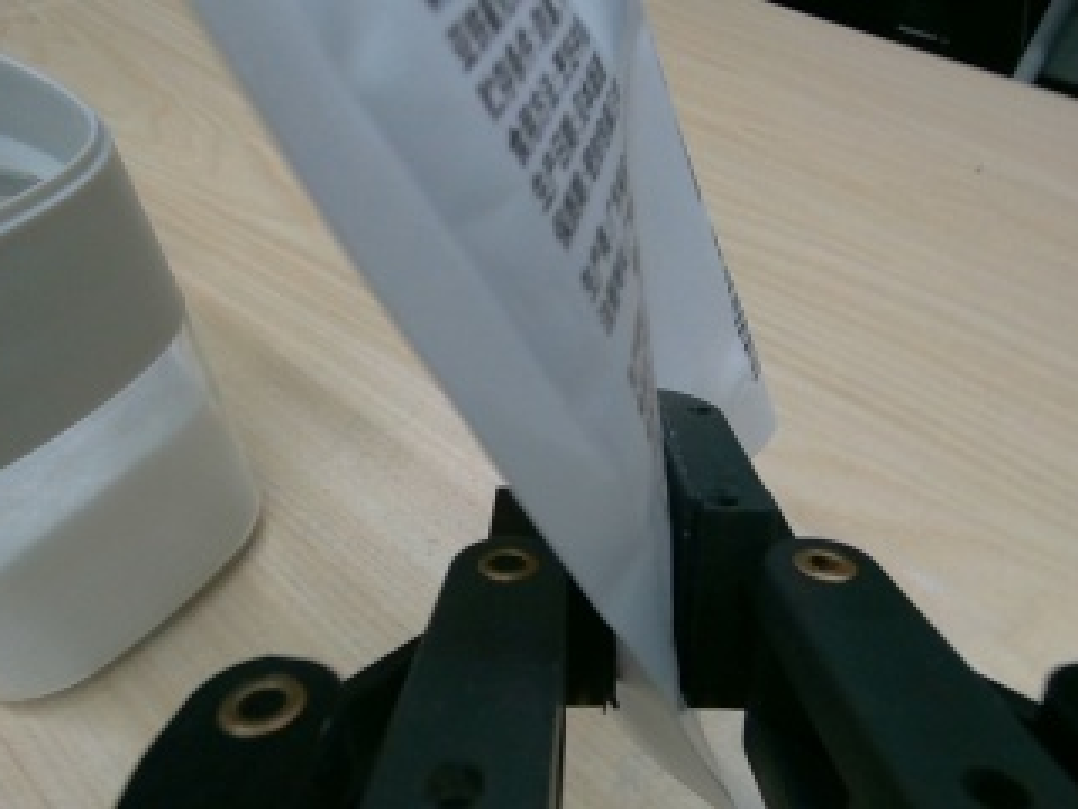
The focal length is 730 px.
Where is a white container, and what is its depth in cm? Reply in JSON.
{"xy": [8, 406], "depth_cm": 10.8}
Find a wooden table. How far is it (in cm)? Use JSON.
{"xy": [995, 389], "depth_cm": 23.7}
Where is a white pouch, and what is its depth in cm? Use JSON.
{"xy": [523, 220], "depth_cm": 5.7}
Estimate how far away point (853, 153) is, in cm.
33.6
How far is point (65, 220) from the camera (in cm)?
10.5
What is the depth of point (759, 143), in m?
0.34
